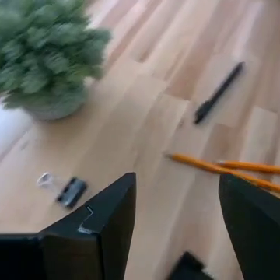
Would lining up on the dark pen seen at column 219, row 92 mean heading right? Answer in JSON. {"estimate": true}
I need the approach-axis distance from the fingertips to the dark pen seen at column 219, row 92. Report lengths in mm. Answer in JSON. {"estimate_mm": 278}
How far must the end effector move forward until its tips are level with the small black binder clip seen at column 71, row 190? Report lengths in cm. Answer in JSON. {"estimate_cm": 14.9}
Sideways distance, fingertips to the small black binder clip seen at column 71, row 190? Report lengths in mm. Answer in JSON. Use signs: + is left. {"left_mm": 110}
